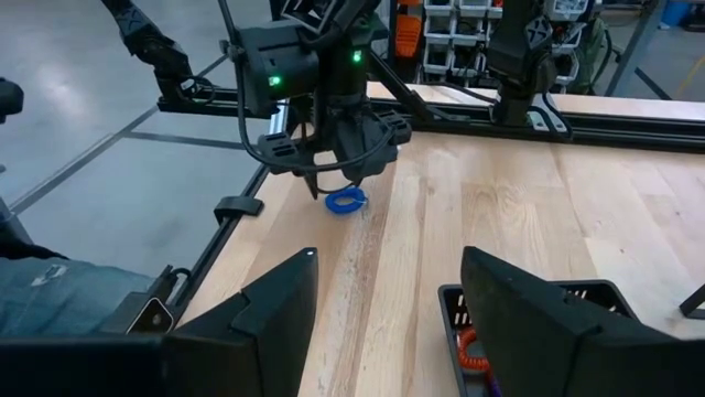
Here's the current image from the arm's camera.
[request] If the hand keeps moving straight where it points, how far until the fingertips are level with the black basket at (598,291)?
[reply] 6.6 in ahead.
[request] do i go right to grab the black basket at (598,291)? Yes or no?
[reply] Yes.
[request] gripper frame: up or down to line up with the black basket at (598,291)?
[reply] Shift down.
